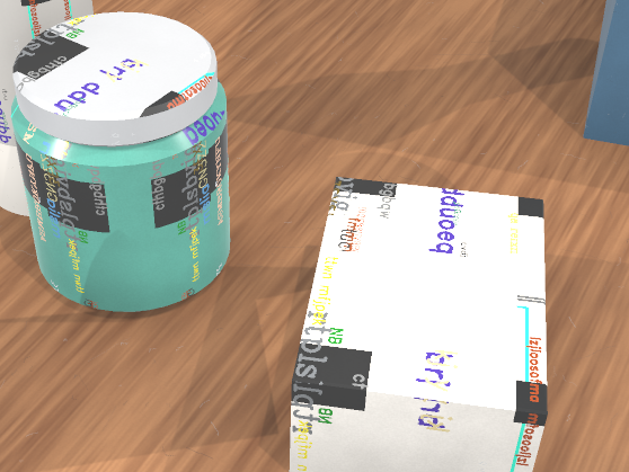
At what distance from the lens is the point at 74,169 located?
40.1 centimetres

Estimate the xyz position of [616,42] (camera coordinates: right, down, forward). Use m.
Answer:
(0.145, -0.093, 0.527)

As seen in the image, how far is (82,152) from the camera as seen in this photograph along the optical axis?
1.311ft

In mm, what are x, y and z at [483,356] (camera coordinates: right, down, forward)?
(58, 42, 372)

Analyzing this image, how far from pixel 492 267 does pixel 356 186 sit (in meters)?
0.07

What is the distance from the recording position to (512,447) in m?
0.37

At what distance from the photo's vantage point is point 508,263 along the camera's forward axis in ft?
1.34

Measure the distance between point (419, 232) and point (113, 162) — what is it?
121 millimetres

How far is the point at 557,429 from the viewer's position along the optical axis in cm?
41.4

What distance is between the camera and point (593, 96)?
0.55 meters

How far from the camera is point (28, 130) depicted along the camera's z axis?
41.0 cm

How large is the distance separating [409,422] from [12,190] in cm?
23.0

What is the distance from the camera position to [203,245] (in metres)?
0.45

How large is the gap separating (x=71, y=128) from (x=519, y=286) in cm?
17.4

